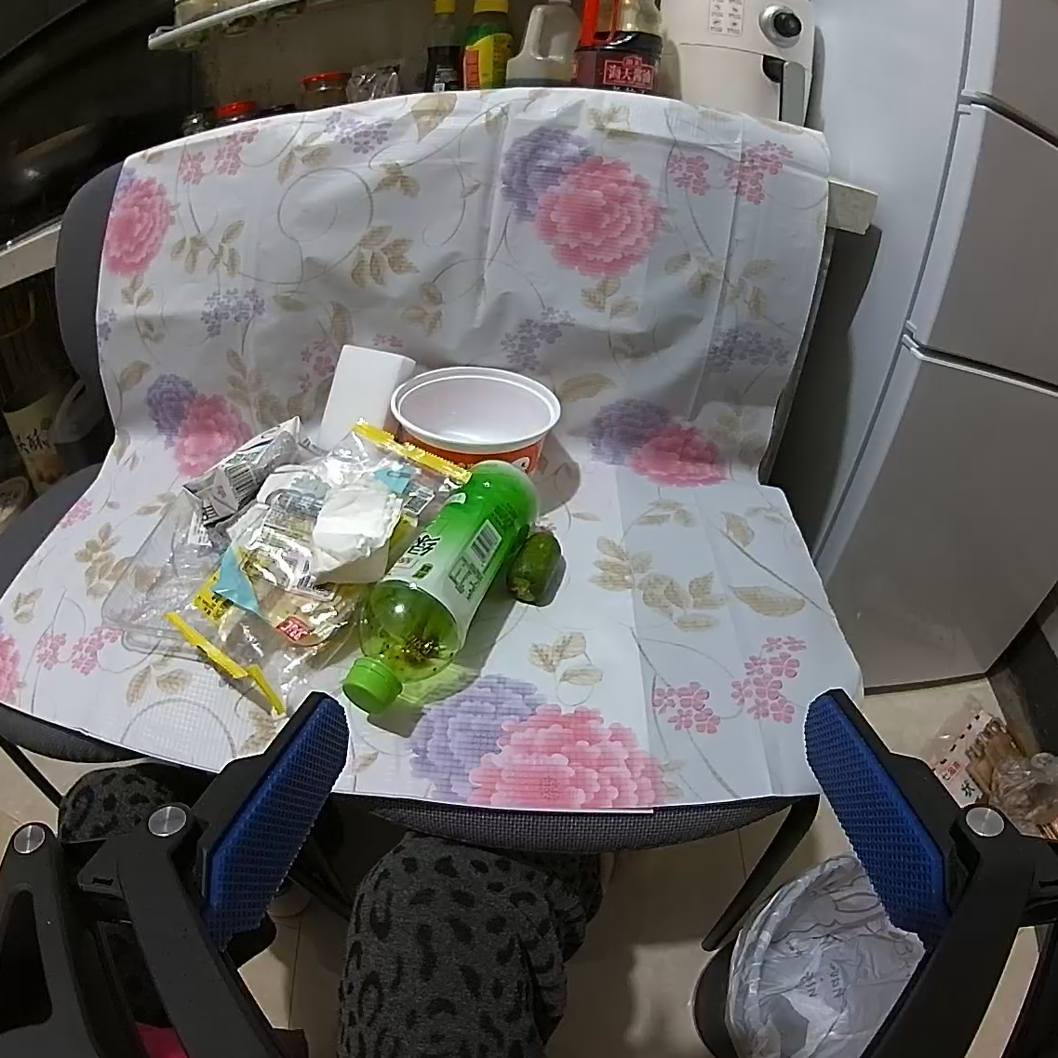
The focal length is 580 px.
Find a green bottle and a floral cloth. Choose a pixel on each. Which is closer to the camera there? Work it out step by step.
Green bottle: pixel (417, 612), depth ≈ 32.6 cm
Floral cloth: pixel (628, 251), depth ≈ 46.9 cm
Compare the depths: 32.6 < 46.9
Closer to the camera: green bottle
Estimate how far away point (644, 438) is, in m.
0.574
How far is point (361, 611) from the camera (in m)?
0.338
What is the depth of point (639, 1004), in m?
0.538
